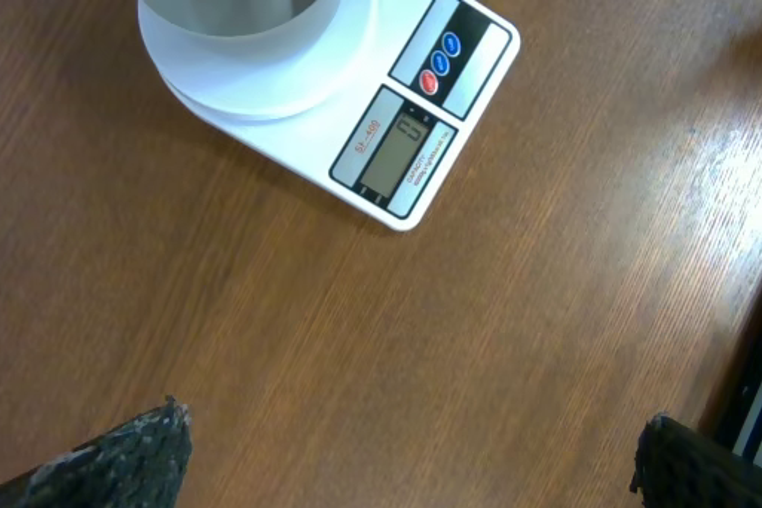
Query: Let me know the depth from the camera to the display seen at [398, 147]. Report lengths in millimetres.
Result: roughly 299 mm
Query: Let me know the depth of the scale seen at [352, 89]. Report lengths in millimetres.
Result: roughly 297 mm
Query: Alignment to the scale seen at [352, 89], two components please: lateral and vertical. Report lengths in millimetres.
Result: 42 mm left, 40 mm up
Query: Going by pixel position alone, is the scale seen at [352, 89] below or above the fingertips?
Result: above
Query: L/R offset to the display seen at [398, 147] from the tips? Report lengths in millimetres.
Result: 14 mm left
